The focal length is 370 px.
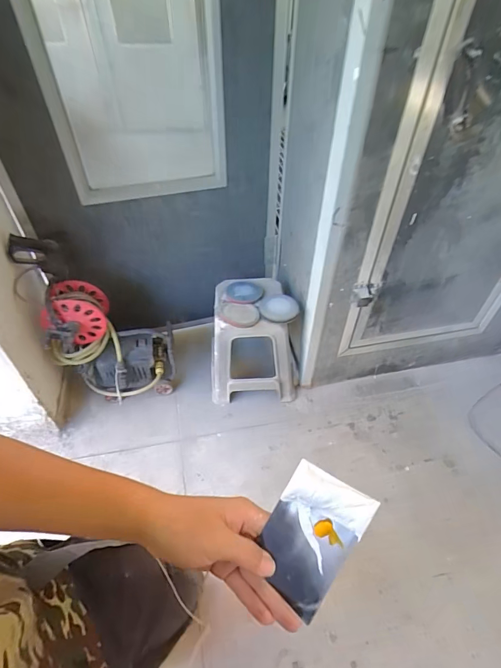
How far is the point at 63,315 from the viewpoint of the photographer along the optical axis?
4.181ft

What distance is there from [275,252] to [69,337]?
0.918 m

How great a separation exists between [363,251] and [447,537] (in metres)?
1.015

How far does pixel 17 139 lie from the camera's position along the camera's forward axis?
4.087ft

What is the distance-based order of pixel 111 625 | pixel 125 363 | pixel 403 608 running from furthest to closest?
pixel 125 363, pixel 403 608, pixel 111 625

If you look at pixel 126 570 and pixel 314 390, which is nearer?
pixel 126 570

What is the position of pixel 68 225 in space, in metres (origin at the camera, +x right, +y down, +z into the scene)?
(-0.669, -0.397, 1.348)

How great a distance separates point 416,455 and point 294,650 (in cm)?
79.9

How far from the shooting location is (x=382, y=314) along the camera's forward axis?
1.402 m

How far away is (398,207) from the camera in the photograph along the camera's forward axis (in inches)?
43.73

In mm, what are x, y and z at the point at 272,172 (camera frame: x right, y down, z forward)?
(103, -754, 1715)

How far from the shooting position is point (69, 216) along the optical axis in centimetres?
133.5

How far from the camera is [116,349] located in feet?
4.784

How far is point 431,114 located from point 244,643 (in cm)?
155.6

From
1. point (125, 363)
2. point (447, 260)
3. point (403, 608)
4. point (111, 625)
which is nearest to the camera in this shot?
point (111, 625)

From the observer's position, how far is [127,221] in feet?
4.471

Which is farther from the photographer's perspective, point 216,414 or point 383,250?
point 216,414

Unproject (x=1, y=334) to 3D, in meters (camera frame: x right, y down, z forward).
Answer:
(-0.804, 0.001, 1.185)

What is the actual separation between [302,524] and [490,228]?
1304mm

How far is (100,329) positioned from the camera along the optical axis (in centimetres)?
136.4

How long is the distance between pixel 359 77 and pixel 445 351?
1226 mm

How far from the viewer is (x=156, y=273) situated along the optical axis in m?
1.540

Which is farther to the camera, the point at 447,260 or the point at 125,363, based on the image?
the point at 125,363
